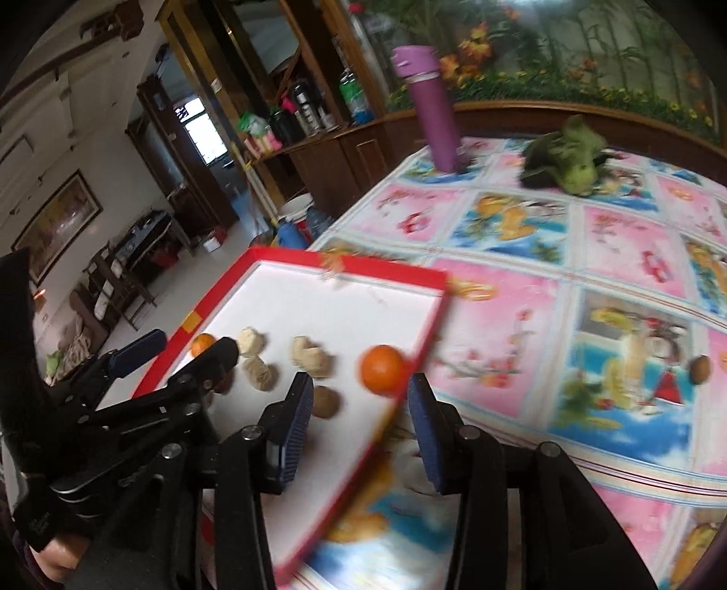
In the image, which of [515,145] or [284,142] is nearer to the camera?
[515,145]

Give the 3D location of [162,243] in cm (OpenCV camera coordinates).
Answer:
(-274.5, -88.5, 310.3)

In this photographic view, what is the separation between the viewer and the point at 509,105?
754 millimetres

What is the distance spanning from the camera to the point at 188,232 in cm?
346.7

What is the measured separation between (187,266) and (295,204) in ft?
6.391

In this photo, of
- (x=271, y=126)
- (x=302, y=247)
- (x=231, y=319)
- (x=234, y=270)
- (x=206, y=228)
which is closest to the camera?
(x=231, y=319)

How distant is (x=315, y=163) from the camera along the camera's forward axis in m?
1.392

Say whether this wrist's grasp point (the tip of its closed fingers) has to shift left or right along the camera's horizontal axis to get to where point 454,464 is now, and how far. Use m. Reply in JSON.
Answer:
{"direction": "right", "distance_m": 0.025}

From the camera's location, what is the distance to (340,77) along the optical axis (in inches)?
40.68

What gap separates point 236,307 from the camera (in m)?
0.303

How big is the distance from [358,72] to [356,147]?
1.333ft

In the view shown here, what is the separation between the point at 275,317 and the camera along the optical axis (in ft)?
0.883

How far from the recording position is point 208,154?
399.8 centimetres

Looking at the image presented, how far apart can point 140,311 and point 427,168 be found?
358.2cm

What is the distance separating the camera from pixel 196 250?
3145 mm

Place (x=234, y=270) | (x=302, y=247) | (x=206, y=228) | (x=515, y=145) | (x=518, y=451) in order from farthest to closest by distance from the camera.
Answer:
(x=206, y=228) → (x=302, y=247) → (x=515, y=145) → (x=234, y=270) → (x=518, y=451)

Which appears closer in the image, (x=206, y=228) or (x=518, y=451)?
(x=518, y=451)

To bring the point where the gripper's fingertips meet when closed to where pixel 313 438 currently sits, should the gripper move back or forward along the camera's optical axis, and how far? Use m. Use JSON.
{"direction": "forward", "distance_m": 0.043}

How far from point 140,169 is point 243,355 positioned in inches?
198.49

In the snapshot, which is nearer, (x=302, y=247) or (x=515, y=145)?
(x=515, y=145)

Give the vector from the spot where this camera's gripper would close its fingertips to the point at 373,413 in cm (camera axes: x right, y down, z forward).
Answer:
(0.8, 3.4, 4.5)

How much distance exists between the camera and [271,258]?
0.328 metres

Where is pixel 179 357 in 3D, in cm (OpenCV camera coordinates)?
(-21.0, 5.9, 27.2)

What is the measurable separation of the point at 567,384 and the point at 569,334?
0.040 meters

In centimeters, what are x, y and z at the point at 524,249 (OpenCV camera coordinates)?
(15.5, -5.4, 22.7)

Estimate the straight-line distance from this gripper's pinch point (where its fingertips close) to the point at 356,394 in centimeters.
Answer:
6.4

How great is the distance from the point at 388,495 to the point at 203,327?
0.272m
